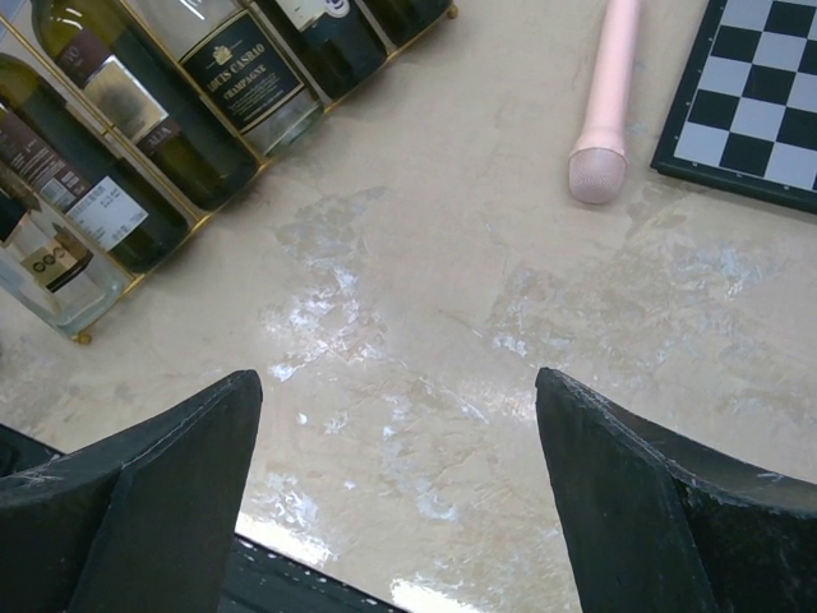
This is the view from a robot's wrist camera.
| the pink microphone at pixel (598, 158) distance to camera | 451 mm |
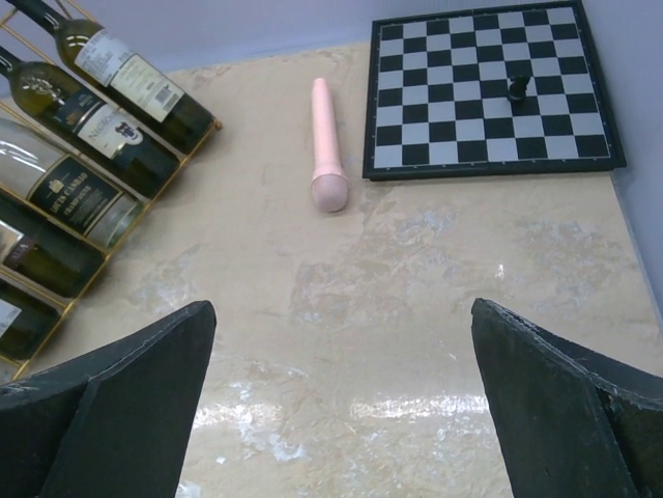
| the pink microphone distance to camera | 560 mm |
